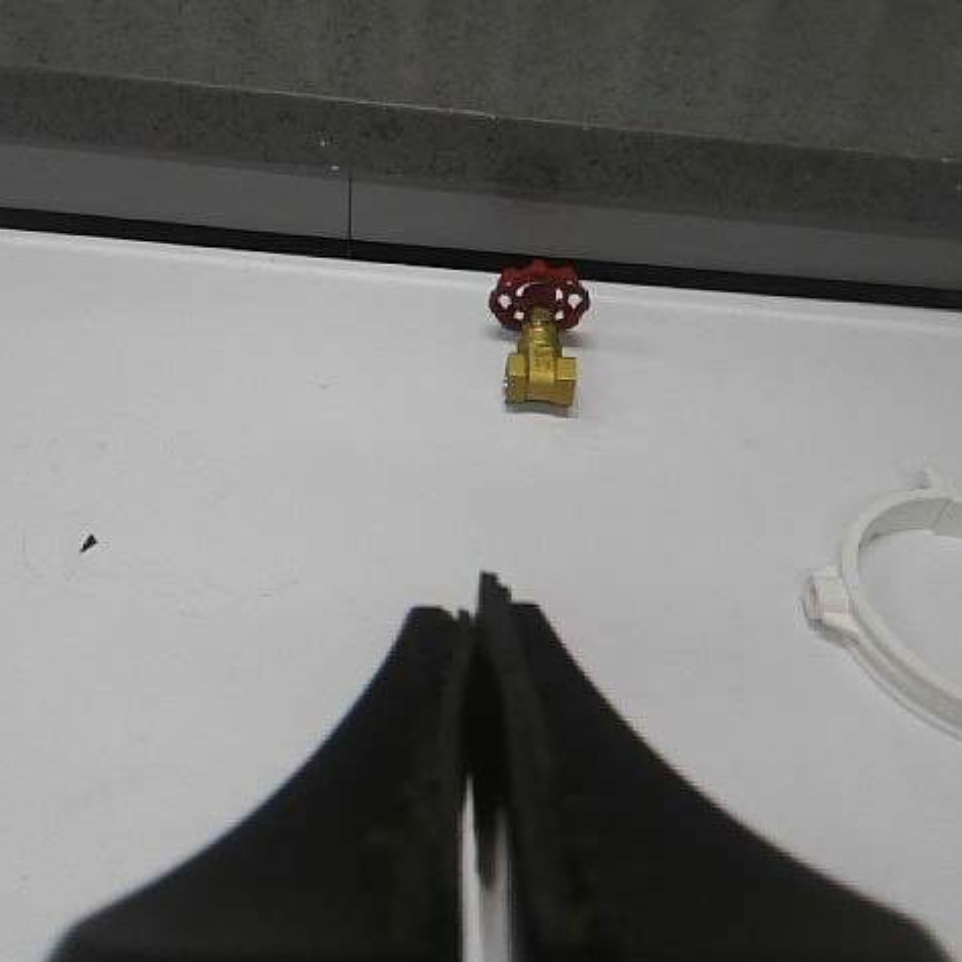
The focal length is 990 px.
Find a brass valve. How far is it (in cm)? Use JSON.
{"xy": [538, 299], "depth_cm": 51.4}
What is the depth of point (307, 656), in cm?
37.6
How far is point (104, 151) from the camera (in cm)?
53.8
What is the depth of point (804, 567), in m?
0.432
